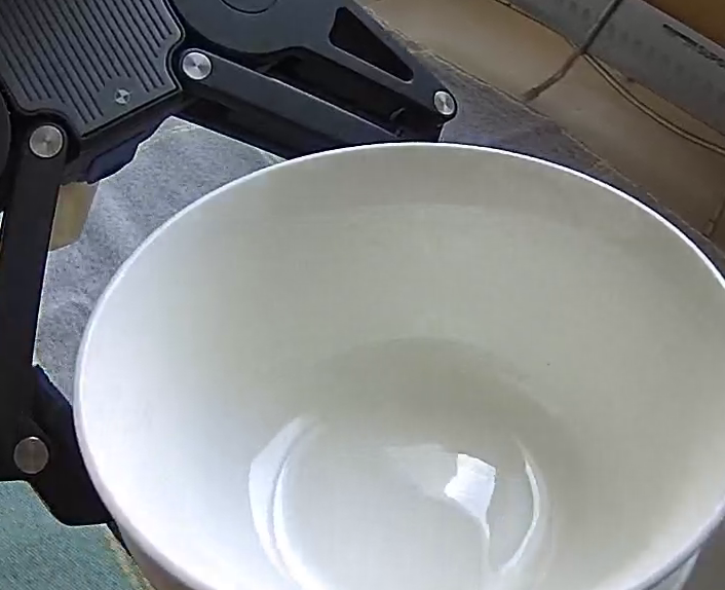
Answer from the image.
depth of the spot at pixel column 632, row 299: 13.1 centimeters
camera depth of the spot at pixel column 99, row 255: 34.6 centimeters
depth at the spot at pixel column 211, row 494: 12.5 centimeters
the spot at pixel column 486, row 524 range from camera: 13.1 centimeters
the spot at pixel column 595, row 421 camera distance: 13.2 centimeters
the spot at pixel column 573, row 420 camera distance: 13.6 centimeters
